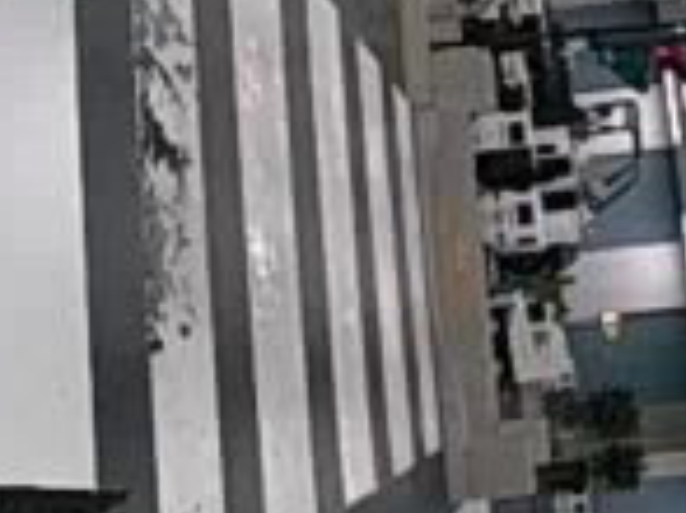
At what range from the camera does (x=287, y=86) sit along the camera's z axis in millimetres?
3891

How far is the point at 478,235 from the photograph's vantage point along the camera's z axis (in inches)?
306.77

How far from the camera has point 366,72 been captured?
17.569ft

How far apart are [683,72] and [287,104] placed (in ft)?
12.072

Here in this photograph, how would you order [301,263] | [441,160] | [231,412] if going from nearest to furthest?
1. [231,412]
2. [301,263]
3. [441,160]

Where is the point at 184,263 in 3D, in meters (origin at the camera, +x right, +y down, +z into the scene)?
(-0.409, 0.017, 2.795)

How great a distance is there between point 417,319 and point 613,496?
8.986 meters

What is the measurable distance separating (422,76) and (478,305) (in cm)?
177.8

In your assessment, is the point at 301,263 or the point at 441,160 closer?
the point at 301,263

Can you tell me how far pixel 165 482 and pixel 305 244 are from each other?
1.557 m

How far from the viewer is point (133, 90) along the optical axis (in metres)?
2.568

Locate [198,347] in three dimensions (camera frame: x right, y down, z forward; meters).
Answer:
(-0.376, 0.244, 2.832)

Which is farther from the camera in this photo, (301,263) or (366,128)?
(366,128)

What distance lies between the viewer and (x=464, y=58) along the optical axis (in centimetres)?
688.9

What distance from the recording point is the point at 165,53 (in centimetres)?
281.1

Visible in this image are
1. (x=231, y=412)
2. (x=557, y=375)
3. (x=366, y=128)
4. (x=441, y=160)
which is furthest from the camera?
(x=557, y=375)

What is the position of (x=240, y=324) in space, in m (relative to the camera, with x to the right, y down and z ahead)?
(-0.295, 0.202, 3.140)

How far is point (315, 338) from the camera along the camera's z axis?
3911 millimetres

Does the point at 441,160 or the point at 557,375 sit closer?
the point at 441,160

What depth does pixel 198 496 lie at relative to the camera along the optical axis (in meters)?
2.732

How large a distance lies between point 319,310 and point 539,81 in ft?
21.891

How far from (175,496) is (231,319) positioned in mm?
649

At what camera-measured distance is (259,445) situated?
3.216 metres
